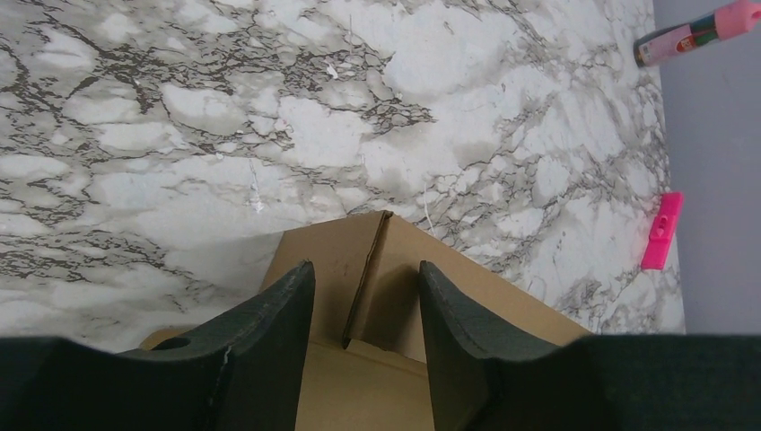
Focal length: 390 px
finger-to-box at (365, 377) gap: 5 in
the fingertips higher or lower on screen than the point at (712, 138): lower
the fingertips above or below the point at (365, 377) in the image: above
